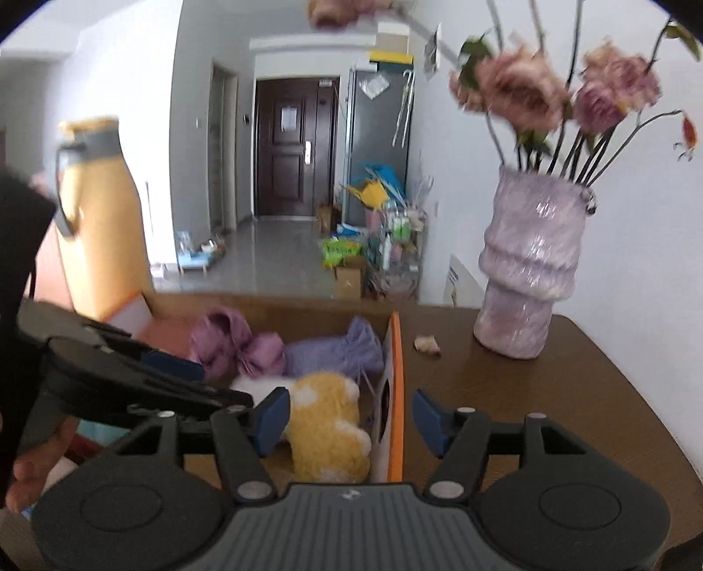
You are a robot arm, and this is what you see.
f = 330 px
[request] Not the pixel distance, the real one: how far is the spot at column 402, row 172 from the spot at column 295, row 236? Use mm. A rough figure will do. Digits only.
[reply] 1546
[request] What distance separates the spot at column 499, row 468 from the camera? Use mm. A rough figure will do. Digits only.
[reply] 238
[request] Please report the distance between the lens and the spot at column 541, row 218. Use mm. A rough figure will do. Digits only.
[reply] 307
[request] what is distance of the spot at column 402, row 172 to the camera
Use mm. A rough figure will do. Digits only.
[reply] 2650
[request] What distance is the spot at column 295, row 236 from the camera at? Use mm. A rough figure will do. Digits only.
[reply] 3691
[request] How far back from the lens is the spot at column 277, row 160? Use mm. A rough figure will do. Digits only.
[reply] 4086
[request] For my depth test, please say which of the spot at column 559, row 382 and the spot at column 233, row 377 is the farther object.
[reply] spot at column 559, row 382
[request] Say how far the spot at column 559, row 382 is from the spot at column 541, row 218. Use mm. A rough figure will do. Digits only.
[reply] 205
